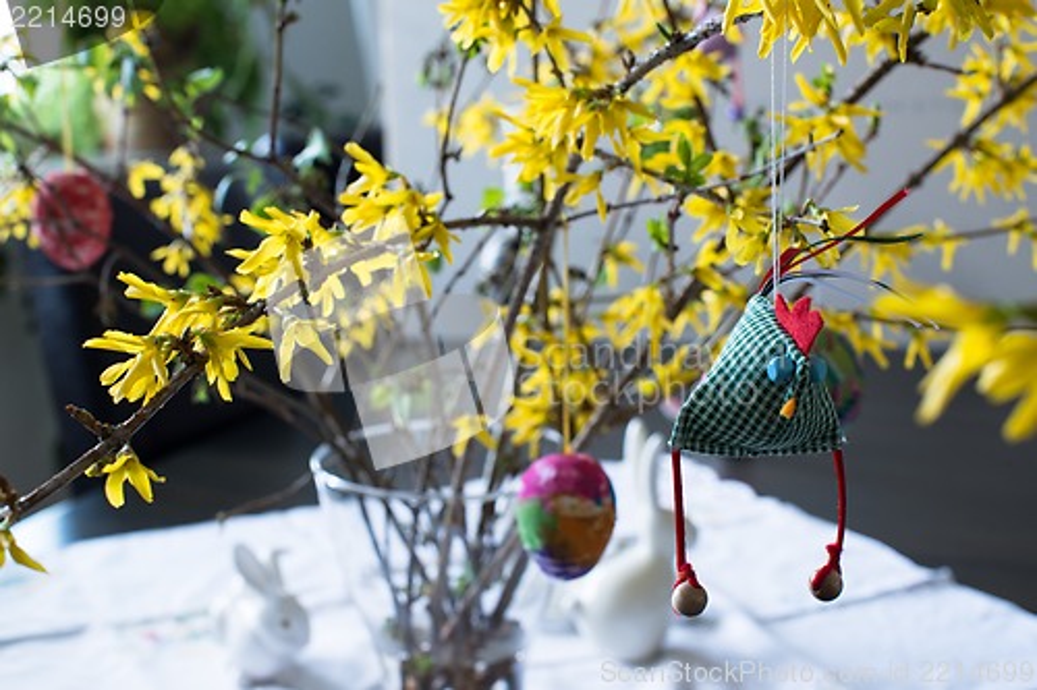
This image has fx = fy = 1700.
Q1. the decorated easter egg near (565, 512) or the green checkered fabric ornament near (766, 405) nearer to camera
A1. The green checkered fabric ornament.

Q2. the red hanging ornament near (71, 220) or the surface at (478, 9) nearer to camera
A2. The surface at (478, 9).

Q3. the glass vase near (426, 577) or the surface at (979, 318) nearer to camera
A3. The surface at (979, 318).

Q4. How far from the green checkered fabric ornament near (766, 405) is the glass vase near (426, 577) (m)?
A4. 0.309 m.

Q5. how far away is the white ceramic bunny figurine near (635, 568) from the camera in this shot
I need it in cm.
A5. 91.7 cm.

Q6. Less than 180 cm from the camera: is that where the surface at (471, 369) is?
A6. Yes.

